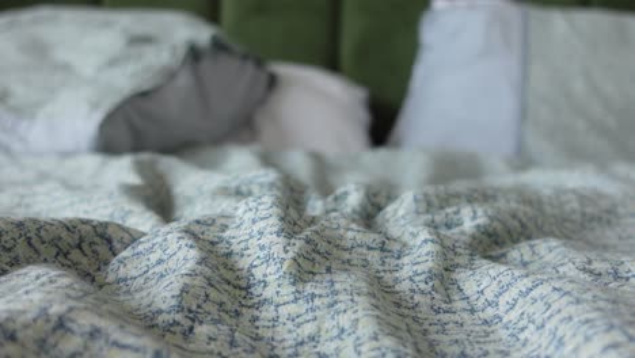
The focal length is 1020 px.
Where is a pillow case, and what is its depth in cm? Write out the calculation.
Location: (311, 113)
Opposite edges: (255, 111), (369, 114)
Span in pixels = sqrt((369 - 255)**2 + (114 - 111)**2) = 114 px
True span ~ 24.0 cm
Distance = focal length * true span / span in pixels = 1020 * 24.0 / 114 = 214.7 cm
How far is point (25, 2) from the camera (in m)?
2.287
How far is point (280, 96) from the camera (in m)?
2.144
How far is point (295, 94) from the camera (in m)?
2.154
